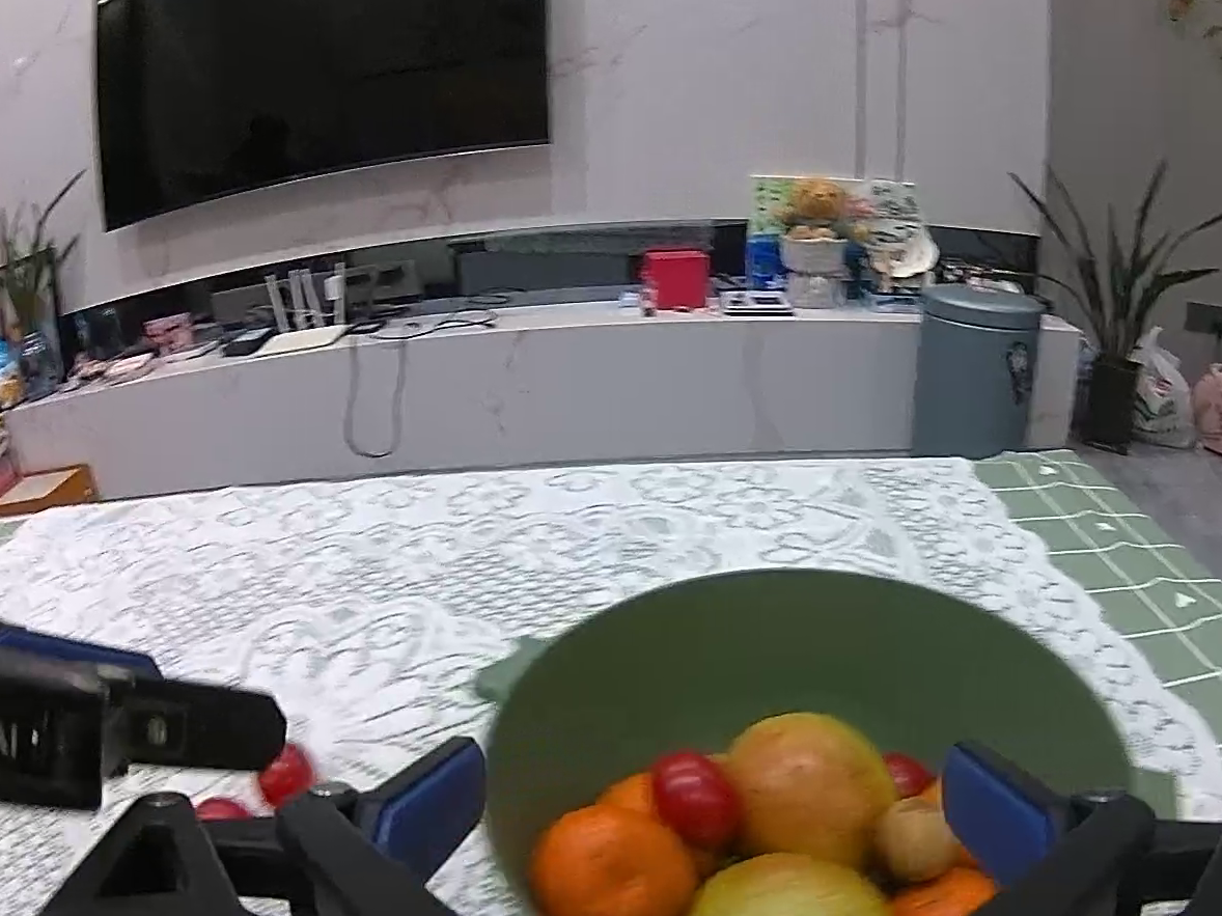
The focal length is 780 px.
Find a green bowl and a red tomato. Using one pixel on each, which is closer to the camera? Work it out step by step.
Green bowl: at (812, 591), depth ≈ 30.2 cm
Red tomato: at (693, 799), depth ≈ 22.7 cm
Compare the depths: 22.7 < 30.2
Closer to the camera: red tomato
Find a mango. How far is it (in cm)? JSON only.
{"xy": [807, 783], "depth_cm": 23.8}
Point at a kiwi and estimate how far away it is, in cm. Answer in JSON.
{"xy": [911, 840], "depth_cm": 21.6}
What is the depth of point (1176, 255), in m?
1.762
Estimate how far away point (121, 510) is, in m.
0.564
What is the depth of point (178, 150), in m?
1.330
